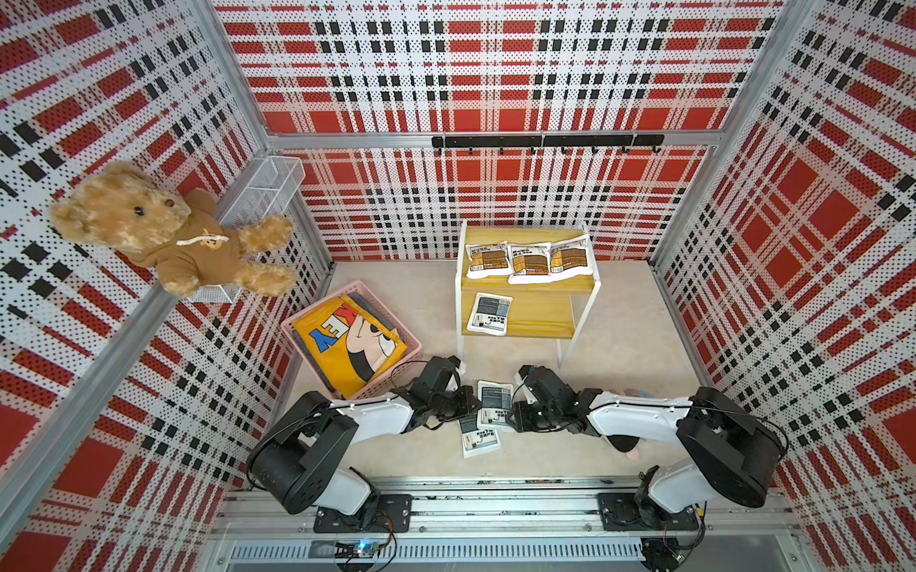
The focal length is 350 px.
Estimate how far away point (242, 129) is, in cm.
85.1
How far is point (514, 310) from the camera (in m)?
0.92
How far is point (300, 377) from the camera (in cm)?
96.7
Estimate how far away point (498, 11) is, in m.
0.72
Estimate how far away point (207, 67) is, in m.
0.74
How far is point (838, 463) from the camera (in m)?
0.65
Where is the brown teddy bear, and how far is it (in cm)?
(187, 240), 55.5 cm
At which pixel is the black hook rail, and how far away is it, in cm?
(654, 141), 90.6 cm
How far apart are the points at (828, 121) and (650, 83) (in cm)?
35.5
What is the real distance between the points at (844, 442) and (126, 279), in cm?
128.1
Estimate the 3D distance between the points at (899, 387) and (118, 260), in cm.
125.8
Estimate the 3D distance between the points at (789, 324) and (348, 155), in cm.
114.8
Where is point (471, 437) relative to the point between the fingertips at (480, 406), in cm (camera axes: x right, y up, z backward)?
-2.2, -6.4, 3.9
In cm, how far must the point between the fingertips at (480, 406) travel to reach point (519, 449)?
13.7
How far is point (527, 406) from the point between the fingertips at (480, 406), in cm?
14.2
